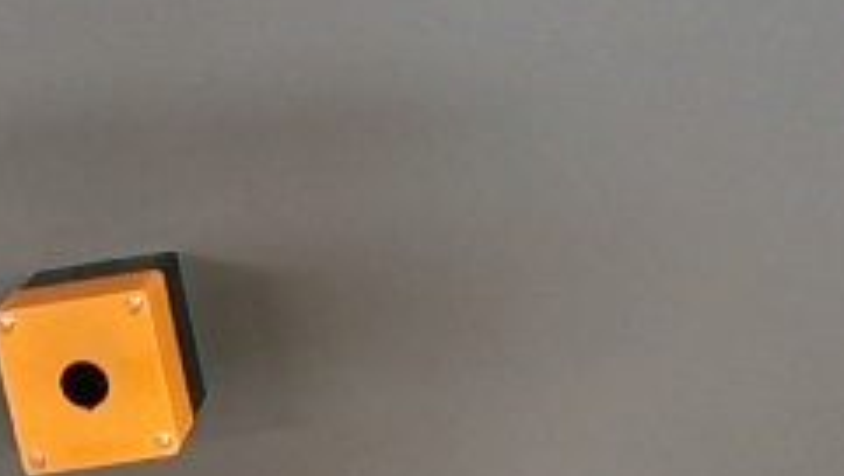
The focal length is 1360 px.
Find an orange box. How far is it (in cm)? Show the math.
Pixel: (103, 376)
Edge pixels: (82, 268), (114, 462)
Span in pixels = √((114 - 82)² + (462 - 268)²) = 197 px
Actual span ≈ 8.9 cm
Distance = focal length · actual span / span in pixels = 1360 · 8.9 / 197 = 61.4 cm
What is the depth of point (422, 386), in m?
0.666
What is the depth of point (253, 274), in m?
0.658
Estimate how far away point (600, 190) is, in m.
0.648
